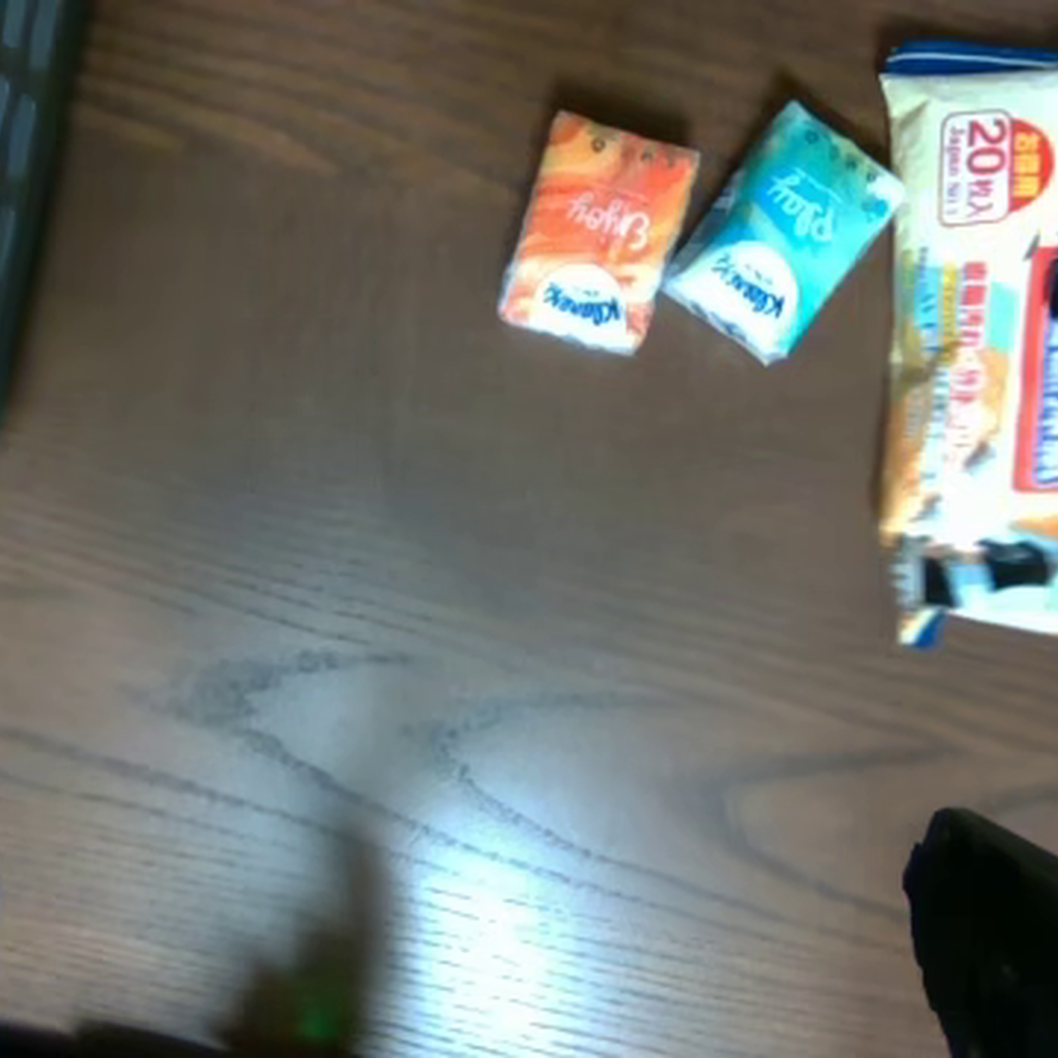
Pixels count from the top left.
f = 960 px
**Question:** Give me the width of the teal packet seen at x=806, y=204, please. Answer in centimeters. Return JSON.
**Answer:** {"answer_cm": 5.0}

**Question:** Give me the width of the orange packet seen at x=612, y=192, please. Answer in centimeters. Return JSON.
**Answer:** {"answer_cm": 5.0}

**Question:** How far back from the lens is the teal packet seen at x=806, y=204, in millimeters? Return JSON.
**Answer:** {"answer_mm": 324}

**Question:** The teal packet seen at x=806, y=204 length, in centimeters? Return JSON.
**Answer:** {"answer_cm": 7.8}

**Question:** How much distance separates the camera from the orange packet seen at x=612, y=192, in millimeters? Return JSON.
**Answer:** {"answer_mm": 330}

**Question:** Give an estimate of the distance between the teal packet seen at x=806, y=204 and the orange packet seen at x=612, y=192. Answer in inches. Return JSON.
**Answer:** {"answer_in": 2.6}

